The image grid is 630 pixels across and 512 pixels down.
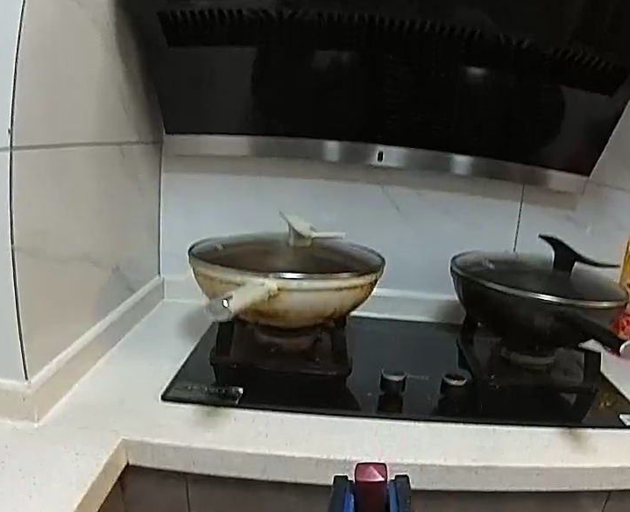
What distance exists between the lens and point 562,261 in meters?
0.831

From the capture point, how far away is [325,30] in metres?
0.873

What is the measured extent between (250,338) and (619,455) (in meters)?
0.620

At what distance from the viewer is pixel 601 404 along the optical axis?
2.517 feet

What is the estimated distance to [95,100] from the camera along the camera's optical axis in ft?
2.605

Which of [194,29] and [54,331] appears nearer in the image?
[54,331]

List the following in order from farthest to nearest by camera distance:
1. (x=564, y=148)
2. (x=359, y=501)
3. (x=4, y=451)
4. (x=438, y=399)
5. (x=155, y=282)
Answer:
(x=155, y=282) > (x=564, y=148) > (x=438, y=399) > (x=4, y=451) > (x=359, y=501)

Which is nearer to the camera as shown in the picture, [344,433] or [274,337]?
[344,433]

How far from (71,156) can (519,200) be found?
893 mm

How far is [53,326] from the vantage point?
71.4cm

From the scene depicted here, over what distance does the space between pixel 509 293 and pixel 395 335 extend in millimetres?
306

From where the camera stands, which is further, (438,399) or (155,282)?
(155,282)

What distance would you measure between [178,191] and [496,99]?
68.7cm

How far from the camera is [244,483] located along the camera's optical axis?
64.2 cm

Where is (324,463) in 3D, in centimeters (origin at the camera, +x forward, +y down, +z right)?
(61.7, 24.8, 0.9)

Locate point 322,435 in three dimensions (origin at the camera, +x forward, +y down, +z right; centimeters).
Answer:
(66.6, 22.9, 0.8)

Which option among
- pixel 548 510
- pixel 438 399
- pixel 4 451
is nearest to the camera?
pixel 4 451

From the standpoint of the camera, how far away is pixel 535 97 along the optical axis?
3.069ft

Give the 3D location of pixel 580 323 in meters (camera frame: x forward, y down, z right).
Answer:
(0.667, 0.082, 0.360)

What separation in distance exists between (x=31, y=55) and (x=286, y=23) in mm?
425

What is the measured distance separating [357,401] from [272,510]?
202mm

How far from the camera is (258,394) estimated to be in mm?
760

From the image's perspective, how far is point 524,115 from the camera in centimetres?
96.7
